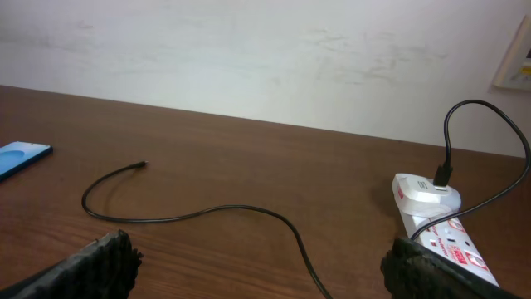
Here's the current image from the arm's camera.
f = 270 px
1. If I'm looking through this camera, how far away is the socket located at 439,227?
Approximately 32.1 cm
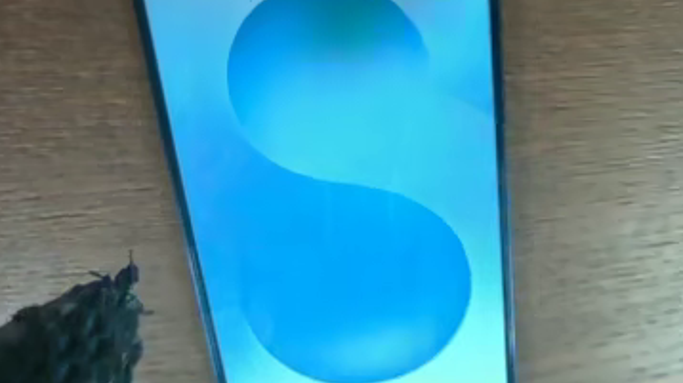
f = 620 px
2. If I'm looking through this camera, how far away is the phone located at 325,120?
Approximately 13.7 cm
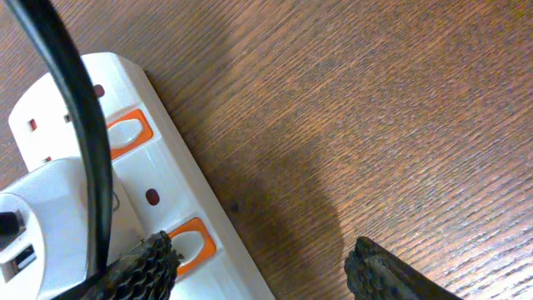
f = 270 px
3. If I'm looking through this camera, how far away is the strip located at 167,196?
Approximately 10.7 cm
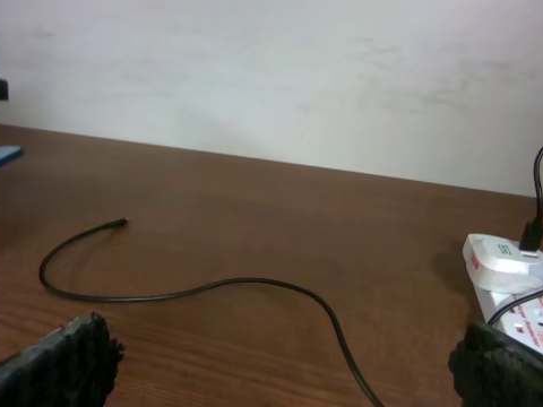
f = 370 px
4. If I'm looking through this camera, how far away is the socket located at 535,322?
Approximately 30.8 cm
